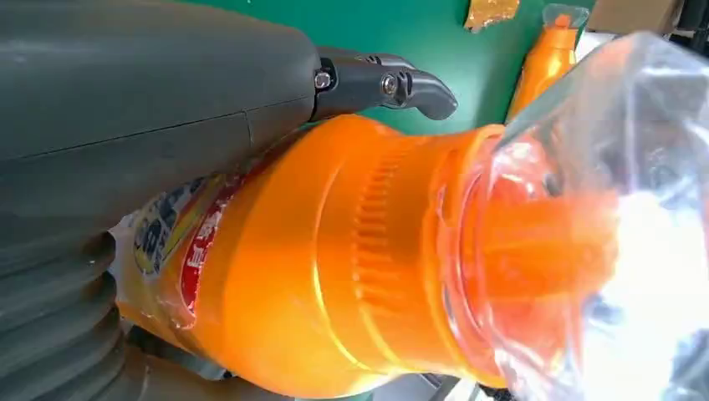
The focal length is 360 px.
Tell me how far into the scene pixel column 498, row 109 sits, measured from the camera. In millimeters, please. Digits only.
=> 595
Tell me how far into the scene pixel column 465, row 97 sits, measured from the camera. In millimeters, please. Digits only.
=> 491
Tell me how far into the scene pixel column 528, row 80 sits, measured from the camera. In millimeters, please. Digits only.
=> 553
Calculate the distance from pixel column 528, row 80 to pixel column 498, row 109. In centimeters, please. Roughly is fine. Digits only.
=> 6
